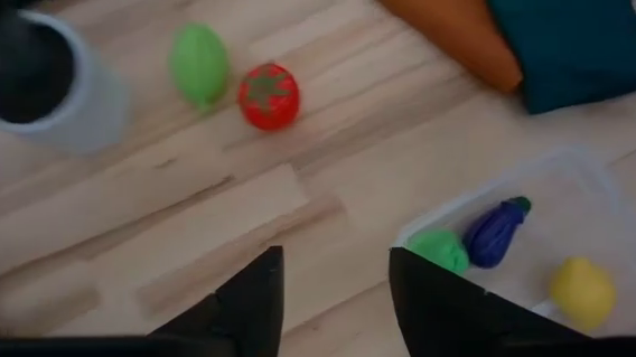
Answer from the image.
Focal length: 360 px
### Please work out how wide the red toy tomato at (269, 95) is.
About 5.0 centimeters.

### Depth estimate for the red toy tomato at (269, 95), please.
Roughly 29.4 centimeters.

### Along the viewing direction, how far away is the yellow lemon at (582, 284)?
It's roughly 28.4 centimeters from the lens.

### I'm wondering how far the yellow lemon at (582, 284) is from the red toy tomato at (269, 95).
Roughly 29.2 centimeters.

